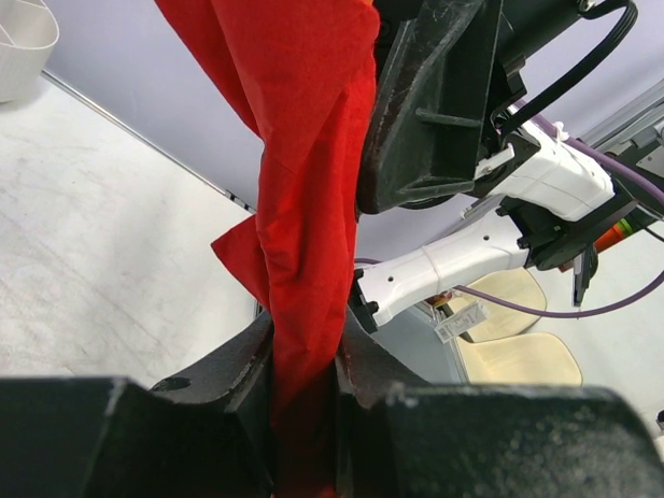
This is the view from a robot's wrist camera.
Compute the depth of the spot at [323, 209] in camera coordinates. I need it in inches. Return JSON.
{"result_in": 3.5}
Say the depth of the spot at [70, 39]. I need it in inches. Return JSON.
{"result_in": 22.7}
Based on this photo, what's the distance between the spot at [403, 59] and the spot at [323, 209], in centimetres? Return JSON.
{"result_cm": 5.7}
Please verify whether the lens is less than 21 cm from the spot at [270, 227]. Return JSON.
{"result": true}
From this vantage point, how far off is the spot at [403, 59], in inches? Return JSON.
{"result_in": 4.6}
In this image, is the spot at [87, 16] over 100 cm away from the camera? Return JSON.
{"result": false}
